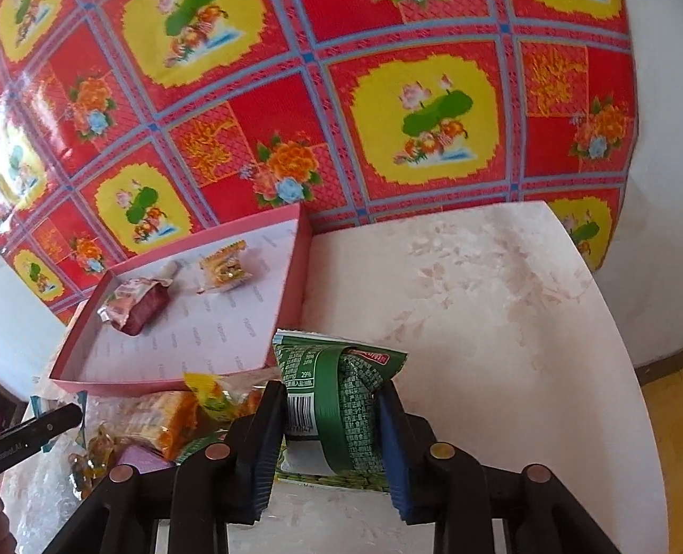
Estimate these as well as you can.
Prompt: What distance separates the surface at (425, 277) from the camera? Use inches. Spell it out.
Response: nine inches

Prompt: please estimate depth for the surface at (224, 403)
Use inches. Spell it out.
Response: six inches

Prompt: Please tell me the depth of the surface at (360, 127) as seen from the camera. Use inches. Spell it out.
Response: nine inches

Prompt: How much farther into the scene does the surface at (364, 50) lie than the surface at (497, 479)? Use inches. Spell it out.
Response: five inches

Prompt: How far into the scene is the surface at (397, 161), counting from the camera? Use inches. Spell it out.
Response: ten inches

